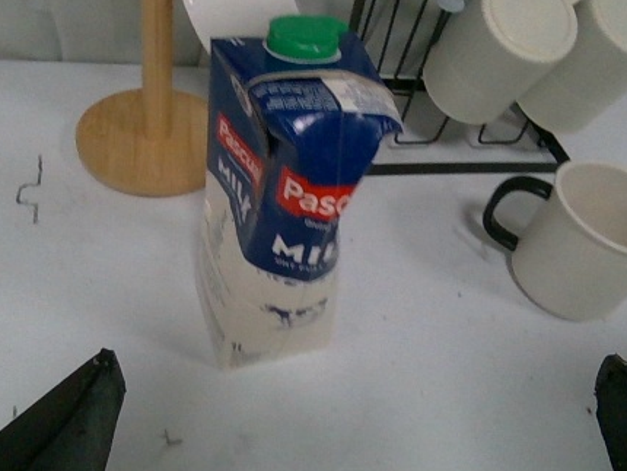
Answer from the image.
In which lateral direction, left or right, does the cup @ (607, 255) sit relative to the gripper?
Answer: right
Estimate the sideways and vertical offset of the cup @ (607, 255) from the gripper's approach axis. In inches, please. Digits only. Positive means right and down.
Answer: [7.4, 4.8]
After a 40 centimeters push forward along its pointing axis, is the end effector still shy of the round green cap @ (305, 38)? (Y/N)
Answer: N
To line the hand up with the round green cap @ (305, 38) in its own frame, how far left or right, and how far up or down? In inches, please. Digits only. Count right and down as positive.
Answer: [-0.2, -0.8]
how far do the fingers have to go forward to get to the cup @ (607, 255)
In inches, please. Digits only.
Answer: 9.1
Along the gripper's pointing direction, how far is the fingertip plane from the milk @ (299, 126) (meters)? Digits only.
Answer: 0.123
